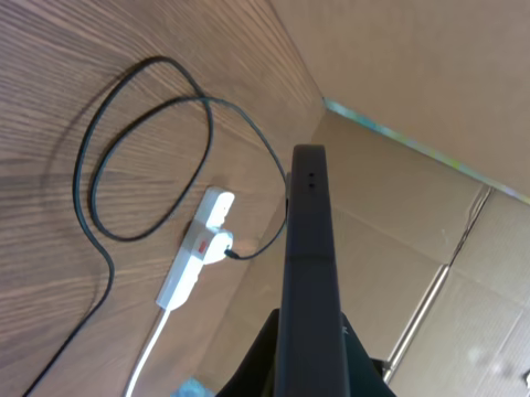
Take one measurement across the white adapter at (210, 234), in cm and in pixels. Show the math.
True size ≈ 20.6 cm
Endpoints: (178, 307), (230, 192)
Size in pixels = √((230 - 178)² + (307 - 192)²) = 126 px
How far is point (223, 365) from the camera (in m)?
0.954
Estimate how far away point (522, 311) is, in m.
0.804
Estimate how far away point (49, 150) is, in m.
0.273
